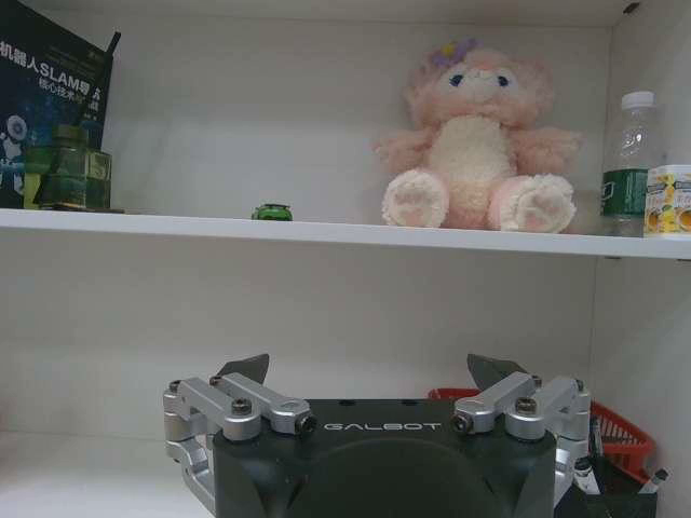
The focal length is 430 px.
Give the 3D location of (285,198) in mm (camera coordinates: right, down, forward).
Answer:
(-92, -103, 652)

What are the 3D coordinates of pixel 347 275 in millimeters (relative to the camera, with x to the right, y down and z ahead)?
(2, 16, 654)

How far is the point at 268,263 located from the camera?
65.9 centimetres

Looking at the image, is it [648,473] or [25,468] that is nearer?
[648,473]

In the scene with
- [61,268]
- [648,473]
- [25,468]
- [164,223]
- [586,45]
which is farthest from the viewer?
[61,268]

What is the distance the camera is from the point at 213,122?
0.65 m

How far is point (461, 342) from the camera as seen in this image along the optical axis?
651mm

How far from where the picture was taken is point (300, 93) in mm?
644

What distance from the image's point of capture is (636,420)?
1.732ft

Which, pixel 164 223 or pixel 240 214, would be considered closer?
pixel 164 223

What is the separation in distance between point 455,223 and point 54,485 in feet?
1.98

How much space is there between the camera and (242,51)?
0.64 m

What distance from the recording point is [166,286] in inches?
26.25

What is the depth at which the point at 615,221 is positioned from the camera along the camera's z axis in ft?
1.66

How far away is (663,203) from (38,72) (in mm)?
754

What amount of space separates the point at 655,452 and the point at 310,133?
1.993ft

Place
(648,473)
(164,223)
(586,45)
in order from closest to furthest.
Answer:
(164,223) < (648,473) < (586,45)

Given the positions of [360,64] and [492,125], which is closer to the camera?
[492,125]

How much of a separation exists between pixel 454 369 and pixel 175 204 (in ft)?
1.63

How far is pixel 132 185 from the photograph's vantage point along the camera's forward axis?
659 mm

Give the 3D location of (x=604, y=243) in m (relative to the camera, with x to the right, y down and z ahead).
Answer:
(0.247, -0.021, 0.405)

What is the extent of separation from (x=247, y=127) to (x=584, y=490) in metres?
0.61

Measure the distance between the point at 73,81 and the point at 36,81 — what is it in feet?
0.19
